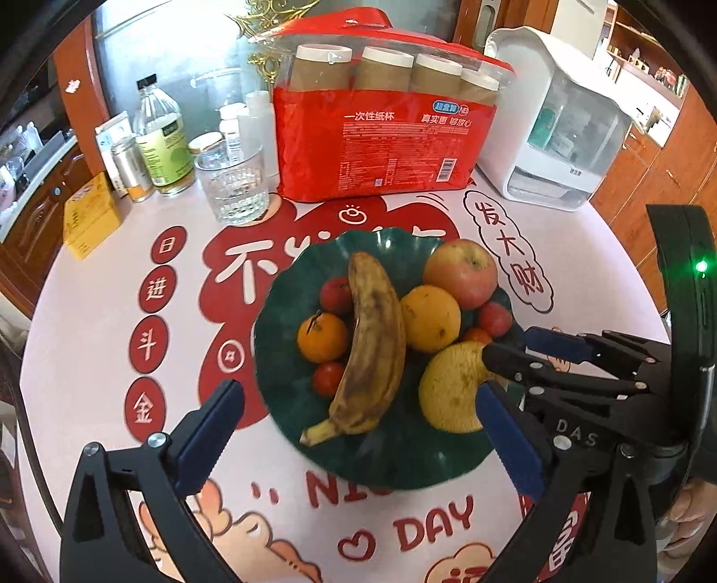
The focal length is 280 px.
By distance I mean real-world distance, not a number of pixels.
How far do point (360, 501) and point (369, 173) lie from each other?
33.8cm

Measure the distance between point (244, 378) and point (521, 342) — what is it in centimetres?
25.4

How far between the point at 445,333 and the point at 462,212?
0.234 metres

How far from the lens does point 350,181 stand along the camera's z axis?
0.311 m

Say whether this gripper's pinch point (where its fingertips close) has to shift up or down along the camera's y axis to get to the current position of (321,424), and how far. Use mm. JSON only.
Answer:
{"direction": "down", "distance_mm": 43}

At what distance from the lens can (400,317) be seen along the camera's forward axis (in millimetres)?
189

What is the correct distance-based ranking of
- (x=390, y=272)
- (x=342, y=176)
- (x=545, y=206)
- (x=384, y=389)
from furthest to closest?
(x=545, y=206)
(x=342, y=176)
(x=390, y=272)
(x=384, y=389)

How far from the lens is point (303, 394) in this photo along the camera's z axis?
0.202 meters

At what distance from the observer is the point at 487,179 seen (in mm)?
418

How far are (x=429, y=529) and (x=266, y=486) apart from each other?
0.136 meters

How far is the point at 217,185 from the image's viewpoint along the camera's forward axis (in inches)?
10.08

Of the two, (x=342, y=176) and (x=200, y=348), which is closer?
(x=200, y=348)

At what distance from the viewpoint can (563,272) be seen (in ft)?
1.052

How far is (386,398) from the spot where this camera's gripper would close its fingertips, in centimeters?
4.2

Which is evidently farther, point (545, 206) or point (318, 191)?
point (545, 206)

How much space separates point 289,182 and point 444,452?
0.325 m

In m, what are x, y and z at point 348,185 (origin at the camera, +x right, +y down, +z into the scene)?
(-0.010, -0.145, 0.317)

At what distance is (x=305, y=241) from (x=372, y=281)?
13.2 cm

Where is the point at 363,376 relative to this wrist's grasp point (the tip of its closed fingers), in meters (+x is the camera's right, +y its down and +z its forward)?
(0.004, 0.009, 0.031)

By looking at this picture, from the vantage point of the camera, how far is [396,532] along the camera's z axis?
6.31 inches

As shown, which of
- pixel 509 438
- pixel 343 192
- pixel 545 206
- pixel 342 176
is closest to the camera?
pixel 509 438

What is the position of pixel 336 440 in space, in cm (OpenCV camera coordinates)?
(-1.5, 10.1, 18.6)

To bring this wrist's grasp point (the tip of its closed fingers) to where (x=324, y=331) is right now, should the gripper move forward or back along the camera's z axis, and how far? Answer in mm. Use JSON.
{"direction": "forward", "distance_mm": 76}

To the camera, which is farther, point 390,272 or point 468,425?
point 390,272

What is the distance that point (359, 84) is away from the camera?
21.5 cm

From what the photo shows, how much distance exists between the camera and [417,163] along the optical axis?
1.028 feet

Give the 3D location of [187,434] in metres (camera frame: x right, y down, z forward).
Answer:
(-0.055, 0.042, 0.069)
